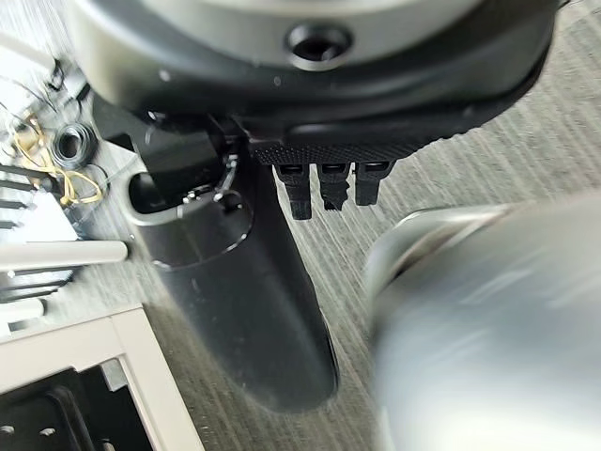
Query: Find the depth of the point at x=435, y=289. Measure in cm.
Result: 11.7 centimetres.
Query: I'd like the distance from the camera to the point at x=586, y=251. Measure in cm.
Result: 9.5 centimetres.
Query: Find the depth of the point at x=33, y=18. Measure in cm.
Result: 97.3 centimetres.
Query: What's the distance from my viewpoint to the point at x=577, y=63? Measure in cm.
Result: 57.9 centimetres.
